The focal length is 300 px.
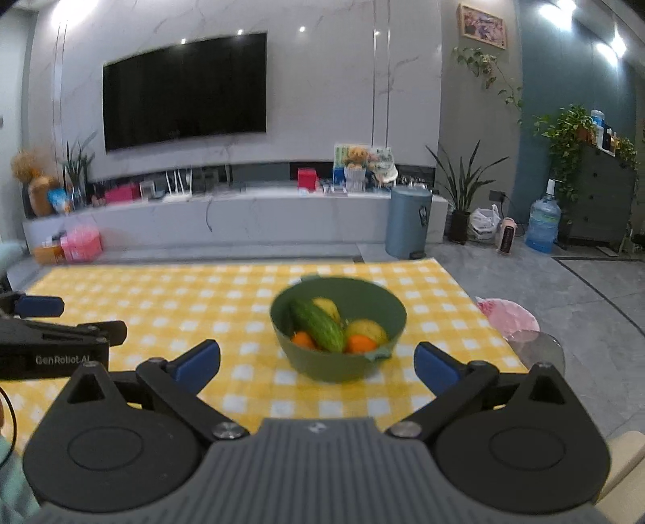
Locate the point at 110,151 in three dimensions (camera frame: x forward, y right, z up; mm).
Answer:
(1676, -1496, 869)

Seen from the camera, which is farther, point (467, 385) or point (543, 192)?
point (543, 192)

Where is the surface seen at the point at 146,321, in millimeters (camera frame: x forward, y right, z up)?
(498, -322, -93)

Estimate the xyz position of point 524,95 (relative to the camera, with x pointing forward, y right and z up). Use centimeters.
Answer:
(168.0, 165.3, 141.2)

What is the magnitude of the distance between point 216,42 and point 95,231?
60.93 inches

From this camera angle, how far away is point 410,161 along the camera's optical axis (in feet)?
6.42

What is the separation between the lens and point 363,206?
1.82m

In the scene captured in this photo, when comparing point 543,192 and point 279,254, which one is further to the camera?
point 543,192

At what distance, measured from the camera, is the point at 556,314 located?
1184 mm

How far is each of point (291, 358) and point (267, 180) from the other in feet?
5.86

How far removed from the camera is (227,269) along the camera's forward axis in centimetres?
69.3

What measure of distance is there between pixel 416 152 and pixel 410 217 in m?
0.64

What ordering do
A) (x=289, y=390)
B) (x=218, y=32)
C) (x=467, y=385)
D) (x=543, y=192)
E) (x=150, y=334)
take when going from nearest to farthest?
(x=467, y=385) → (x=289, y=390) → (x=150, y=334) → (x=218, y=32) → (x=543, y=192)

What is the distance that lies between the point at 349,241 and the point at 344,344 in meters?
1.58

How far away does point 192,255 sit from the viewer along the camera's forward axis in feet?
5.72

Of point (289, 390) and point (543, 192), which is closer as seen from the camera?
point (289, 390)

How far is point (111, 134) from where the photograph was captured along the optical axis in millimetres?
1605

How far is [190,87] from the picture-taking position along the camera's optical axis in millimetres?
1534

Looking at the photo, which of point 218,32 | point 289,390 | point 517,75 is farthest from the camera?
point 517,75

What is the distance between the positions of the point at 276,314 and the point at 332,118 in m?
1.73

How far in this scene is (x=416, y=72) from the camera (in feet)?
5.40

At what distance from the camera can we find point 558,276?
1539 millimetres

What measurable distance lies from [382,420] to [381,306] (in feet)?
0.62
